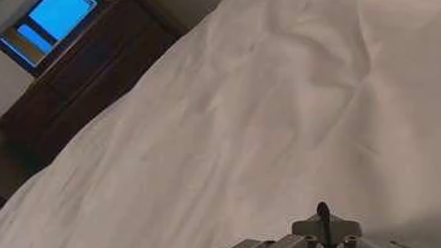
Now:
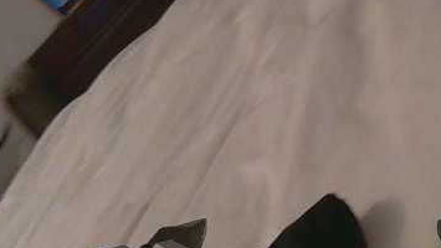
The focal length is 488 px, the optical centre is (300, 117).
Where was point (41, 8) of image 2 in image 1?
[14, 68]
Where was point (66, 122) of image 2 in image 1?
[24, 200]
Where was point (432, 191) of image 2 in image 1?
out of view
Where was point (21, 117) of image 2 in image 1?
out of view
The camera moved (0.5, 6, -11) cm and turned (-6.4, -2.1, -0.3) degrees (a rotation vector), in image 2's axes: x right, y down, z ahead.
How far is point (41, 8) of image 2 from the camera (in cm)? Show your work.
Same point in image 1: (14, 68)
Lens distortion: small
Corrected for the turn = (14, 68) rotated by (6.4, 2.1, 0.3) degrees = (33, 12)
Shift in x = 33 − 41 = -8 px, too small to triangulate
Estimated depth ≈ 323.0 cm
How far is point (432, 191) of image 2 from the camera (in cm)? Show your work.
Same point in image 1: out of view, so can't triangulate
Estimated depth ≈ 24.1 cm
